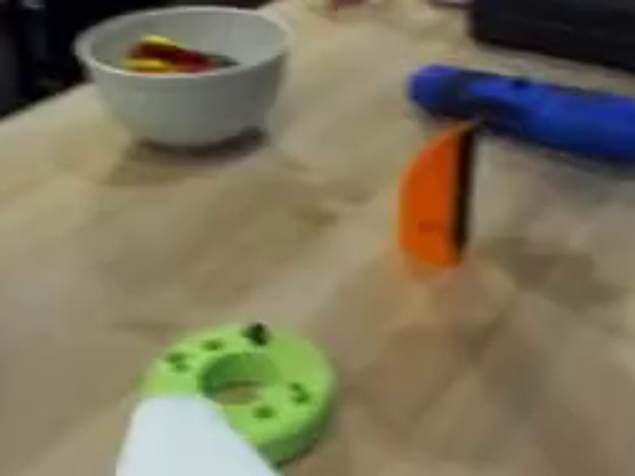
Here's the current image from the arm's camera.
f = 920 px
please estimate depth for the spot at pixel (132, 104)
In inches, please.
Approximately 25.3 inches
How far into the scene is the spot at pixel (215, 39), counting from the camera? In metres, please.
Approximately 0.744 metres
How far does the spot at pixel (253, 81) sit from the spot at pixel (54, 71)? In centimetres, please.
Approximately 250.8 centimetres
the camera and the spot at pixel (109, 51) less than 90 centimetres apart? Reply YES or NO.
YES
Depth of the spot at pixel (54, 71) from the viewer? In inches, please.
Approximately 117.8 inches
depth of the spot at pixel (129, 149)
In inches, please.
Approximately 27.4 inches
